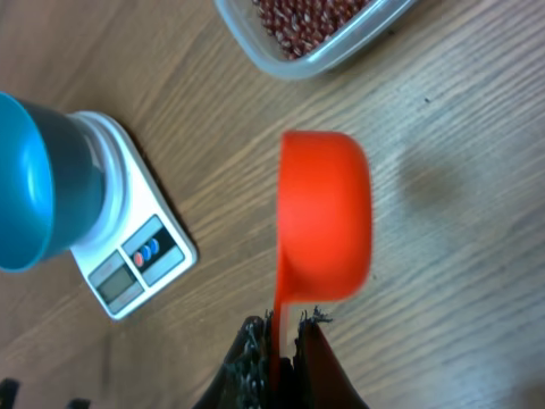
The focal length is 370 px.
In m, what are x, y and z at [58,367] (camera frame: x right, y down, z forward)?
(-0.295, 0.225, 0.524)

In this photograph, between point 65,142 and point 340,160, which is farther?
point 65,142

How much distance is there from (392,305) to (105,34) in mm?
406

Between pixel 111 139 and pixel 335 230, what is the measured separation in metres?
0.35

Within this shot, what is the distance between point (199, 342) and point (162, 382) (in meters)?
0.08

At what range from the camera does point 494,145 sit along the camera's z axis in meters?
0.24

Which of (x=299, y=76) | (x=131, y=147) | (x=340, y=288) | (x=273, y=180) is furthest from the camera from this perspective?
(x=131, y=147)

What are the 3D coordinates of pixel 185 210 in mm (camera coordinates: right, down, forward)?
(-88, 6, 381)

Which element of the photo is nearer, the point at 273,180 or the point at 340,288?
the point at 340,288

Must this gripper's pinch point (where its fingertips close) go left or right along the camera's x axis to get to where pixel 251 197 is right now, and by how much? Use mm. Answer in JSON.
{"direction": "left", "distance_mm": 24}

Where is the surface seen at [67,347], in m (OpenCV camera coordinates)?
(-0.274, 0.191, 0.508)

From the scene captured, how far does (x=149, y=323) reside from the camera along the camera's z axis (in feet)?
1.39

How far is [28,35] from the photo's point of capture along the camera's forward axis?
0.48 metres

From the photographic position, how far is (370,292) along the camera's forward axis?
0.29m

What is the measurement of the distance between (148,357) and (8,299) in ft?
0.95

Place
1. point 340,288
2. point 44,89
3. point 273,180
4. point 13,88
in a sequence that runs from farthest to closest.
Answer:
1. point 13,88
2. point 44,89
3. point 273,180
4. point 340,288

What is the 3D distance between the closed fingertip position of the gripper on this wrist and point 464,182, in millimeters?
210

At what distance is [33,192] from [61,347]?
226 mm

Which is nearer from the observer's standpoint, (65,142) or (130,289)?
(65,142)

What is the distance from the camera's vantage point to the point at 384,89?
0.27 meters

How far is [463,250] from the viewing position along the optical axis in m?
0.26

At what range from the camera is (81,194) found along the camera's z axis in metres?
0.34

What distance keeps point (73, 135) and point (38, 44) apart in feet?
0.71

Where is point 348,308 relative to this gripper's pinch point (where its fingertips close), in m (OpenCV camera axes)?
(0.058, 0.052, 0.210)

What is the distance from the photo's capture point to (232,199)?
352mm

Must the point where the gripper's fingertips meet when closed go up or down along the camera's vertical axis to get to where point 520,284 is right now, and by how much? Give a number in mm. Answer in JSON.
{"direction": "down", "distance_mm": 20}

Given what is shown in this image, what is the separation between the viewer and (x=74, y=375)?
0.51 meters
